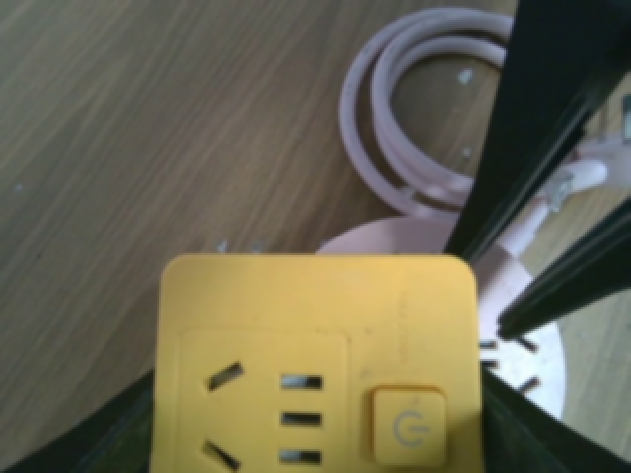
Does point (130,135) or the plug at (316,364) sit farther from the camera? point (130,135)
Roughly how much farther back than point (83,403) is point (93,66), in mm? 29
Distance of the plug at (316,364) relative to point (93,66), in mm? 182
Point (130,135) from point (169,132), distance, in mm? 17
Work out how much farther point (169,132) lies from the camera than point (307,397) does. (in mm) 105
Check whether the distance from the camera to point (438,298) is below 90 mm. yes
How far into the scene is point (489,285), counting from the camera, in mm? 128
